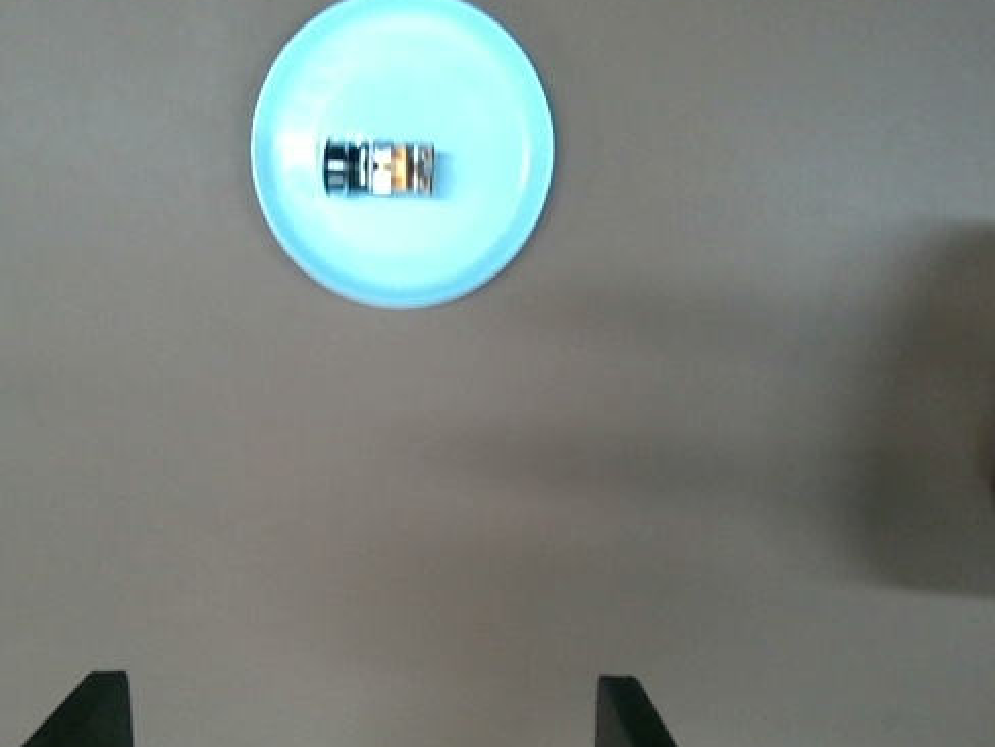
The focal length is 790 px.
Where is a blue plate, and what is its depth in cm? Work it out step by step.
Pixel: (469, 250)
Edges: (251, 147), (553, 147)
Apparent size = 553 - 251 = 302 px
Physical size ≈ 18.6 cm
Distance from the camera = focal length * physical size / apparent size = 790 * 18.6 / 302 = 48.7 cm
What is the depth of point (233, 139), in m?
0.50
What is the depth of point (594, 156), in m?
0.50
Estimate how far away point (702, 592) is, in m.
0.57
